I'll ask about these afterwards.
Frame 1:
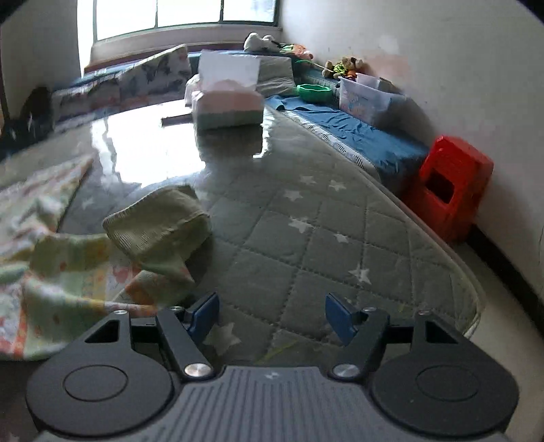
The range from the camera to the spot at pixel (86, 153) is 341 mm.
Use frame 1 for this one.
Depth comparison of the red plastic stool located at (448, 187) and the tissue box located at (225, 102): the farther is the red plastic stool.
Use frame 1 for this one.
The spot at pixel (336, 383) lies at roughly 50 mm from the camera.
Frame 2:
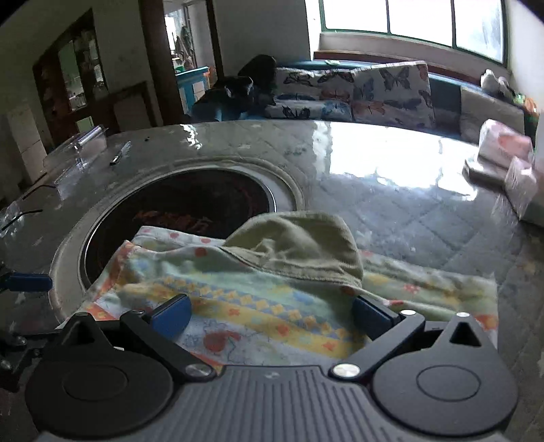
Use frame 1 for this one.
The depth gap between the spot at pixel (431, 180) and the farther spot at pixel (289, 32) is 998 mm.
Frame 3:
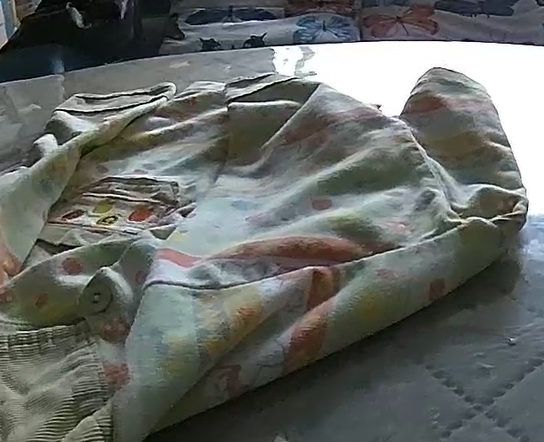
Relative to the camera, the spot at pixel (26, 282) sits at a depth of 266 mm.
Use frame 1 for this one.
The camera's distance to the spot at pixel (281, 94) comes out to 1712 mm.
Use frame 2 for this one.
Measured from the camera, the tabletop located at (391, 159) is 324 mm away.
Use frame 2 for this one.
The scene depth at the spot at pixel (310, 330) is 135 mm.
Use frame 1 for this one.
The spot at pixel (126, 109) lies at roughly 1410 mm from the camera.
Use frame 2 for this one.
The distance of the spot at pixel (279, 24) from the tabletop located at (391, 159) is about 1915 mm.
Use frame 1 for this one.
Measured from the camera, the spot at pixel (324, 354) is 150 mm away.
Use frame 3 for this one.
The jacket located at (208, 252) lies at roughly 268 mm from the camera.
